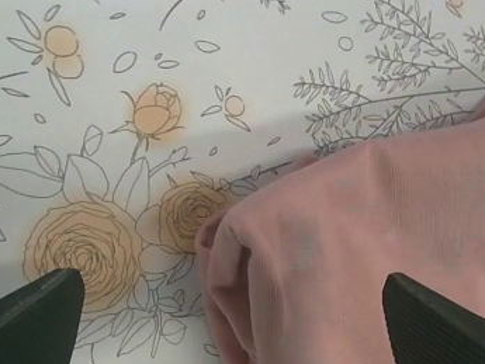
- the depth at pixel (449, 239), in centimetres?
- 20.8 cm.
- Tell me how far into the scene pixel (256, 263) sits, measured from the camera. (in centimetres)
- 15.9 cm.
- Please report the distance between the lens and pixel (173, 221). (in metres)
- 0.197 m.
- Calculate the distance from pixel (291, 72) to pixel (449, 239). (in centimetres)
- 8.7 cm.
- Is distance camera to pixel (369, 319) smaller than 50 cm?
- Yep.
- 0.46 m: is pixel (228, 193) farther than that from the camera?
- Nope.
